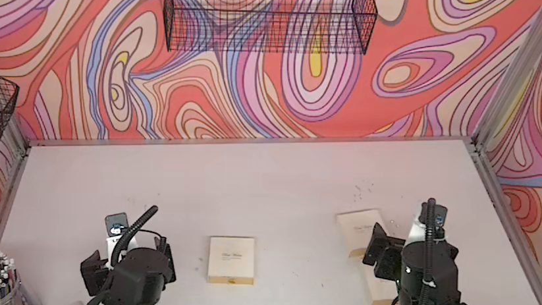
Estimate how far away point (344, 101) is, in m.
1.181
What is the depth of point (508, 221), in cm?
111.8
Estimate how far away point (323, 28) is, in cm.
103.5
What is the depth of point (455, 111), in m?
1.209
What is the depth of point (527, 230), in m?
1.093
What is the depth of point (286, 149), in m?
1.257
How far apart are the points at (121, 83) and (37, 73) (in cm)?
18.6
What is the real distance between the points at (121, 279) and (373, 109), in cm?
82.5
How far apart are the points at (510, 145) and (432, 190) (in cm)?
22.6
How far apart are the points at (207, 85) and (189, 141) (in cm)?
18.0
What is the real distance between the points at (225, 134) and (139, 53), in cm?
31.0
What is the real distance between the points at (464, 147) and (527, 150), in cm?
15.7
